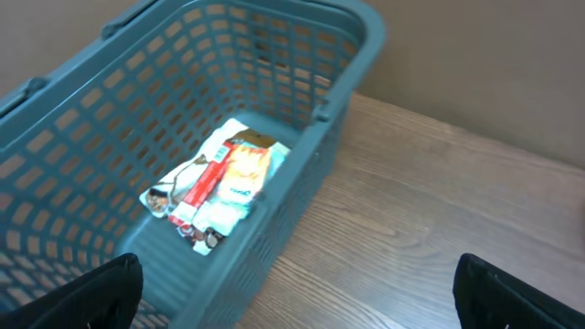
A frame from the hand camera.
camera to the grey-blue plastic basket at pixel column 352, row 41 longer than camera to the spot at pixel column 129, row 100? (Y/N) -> N
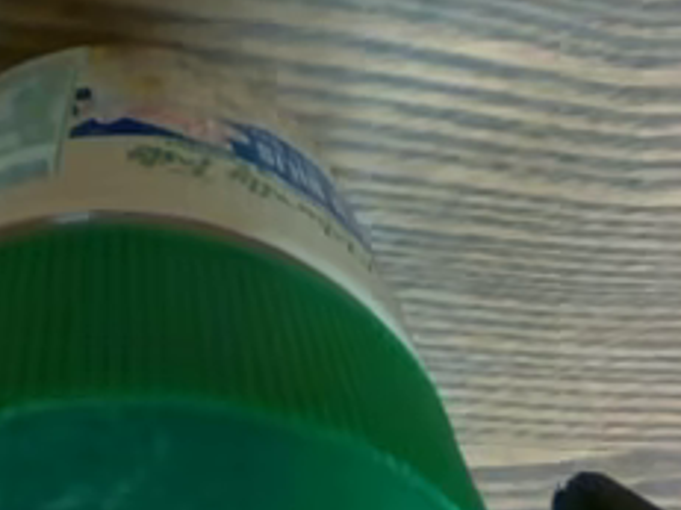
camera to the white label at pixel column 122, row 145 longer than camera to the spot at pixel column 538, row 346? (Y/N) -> N
